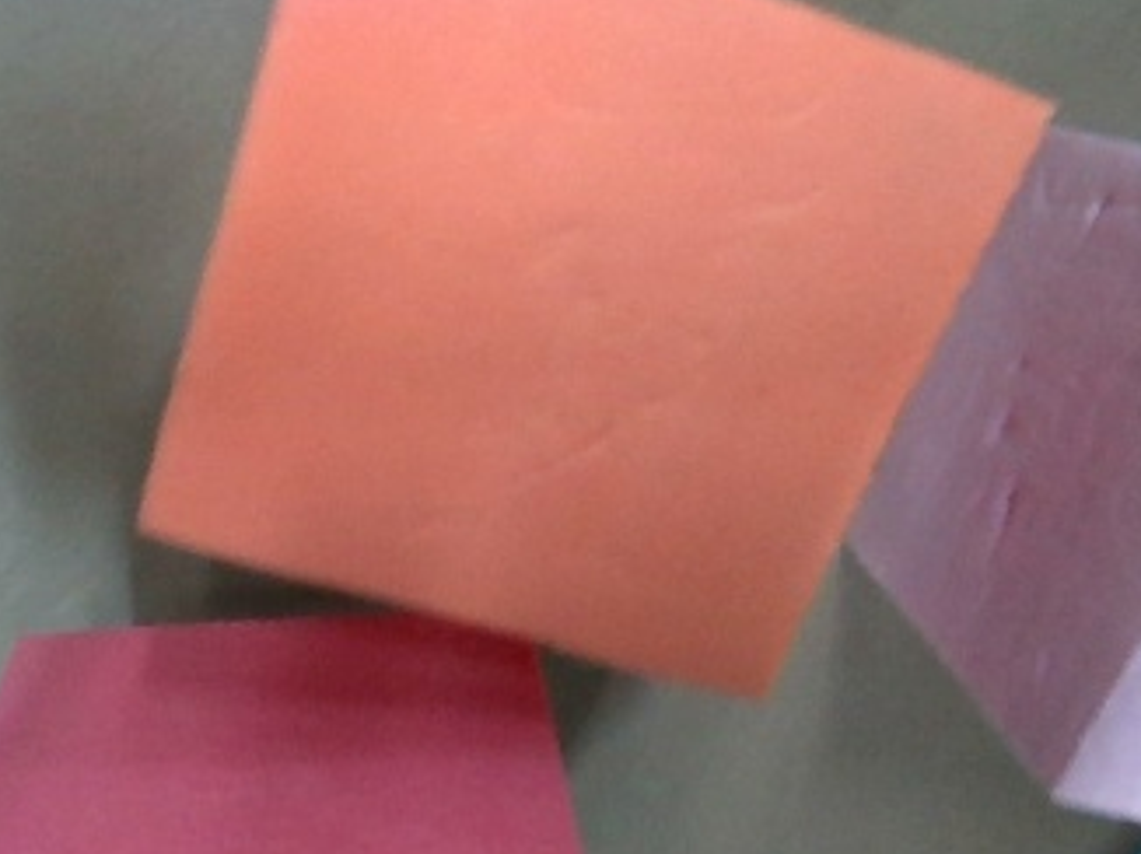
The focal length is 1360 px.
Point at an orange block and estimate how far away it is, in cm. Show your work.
Pixel: (600, 232)
Opposite edges: (231, 180), (898, 403)
Size in the image = √((898 − 231)² + (403 − 180)²) = 703 px
True size ≈ 5.9 cm
Depth = focal length × true size / size in the image = 1360 × 5.9 / 703 = 11.4 cm
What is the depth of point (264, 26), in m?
0.160
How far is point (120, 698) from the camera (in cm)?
14.6
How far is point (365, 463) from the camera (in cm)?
11.4
